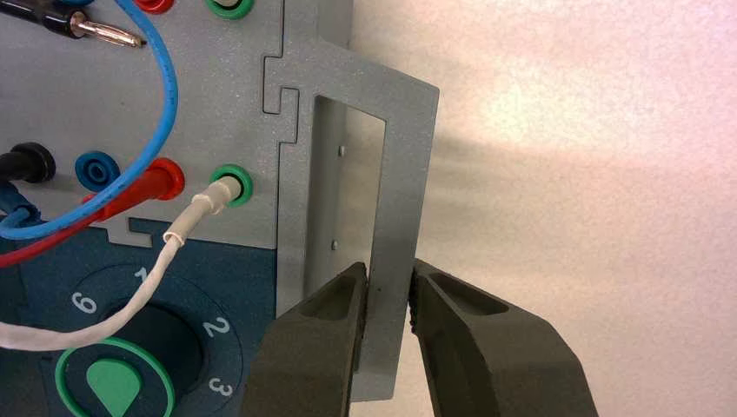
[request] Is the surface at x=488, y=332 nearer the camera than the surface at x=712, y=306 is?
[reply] Yes.
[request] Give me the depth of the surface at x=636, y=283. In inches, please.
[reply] 8.1in.
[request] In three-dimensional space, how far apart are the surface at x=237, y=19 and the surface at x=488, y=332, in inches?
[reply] 4.1in.
